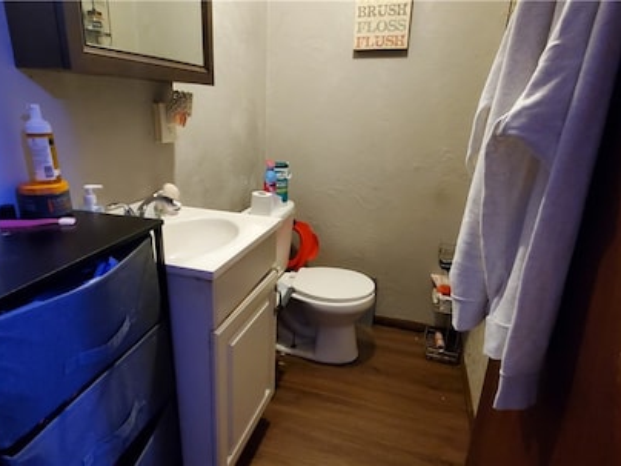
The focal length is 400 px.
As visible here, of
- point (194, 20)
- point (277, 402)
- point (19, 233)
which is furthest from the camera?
point (277, 402)

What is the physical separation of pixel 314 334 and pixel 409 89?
1293mm

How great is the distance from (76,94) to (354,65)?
1.34 metres

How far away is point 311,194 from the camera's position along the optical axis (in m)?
2.23

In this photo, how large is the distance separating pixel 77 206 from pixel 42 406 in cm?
59

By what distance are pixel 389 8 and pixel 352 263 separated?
4.22 ft

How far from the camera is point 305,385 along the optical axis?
5.90ft

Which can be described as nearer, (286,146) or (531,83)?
(531,83)

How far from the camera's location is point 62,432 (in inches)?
26.5

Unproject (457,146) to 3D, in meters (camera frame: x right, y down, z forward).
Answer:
(0.71, -0.42, 1.95)

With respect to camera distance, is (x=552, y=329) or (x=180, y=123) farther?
(x=180, y=123)

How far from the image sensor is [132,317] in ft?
2.66

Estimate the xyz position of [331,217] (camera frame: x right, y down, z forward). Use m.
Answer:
(0.11, -0.09, 2.24)

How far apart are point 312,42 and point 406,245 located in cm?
114

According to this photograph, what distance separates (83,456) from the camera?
29.1 inches

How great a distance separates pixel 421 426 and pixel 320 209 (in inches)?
46.1

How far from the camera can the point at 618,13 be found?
1.65 feet

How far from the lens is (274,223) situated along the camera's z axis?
4.11 feet

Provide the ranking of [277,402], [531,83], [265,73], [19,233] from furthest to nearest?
[265,73], [277,402], [19,233], [531,83]

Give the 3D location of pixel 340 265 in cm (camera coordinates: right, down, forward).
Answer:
(17, 19, 232)

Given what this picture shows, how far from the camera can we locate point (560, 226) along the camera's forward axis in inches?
23.2

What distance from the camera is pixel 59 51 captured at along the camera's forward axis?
0.79 metres

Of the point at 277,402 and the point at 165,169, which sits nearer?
the point at 165,169
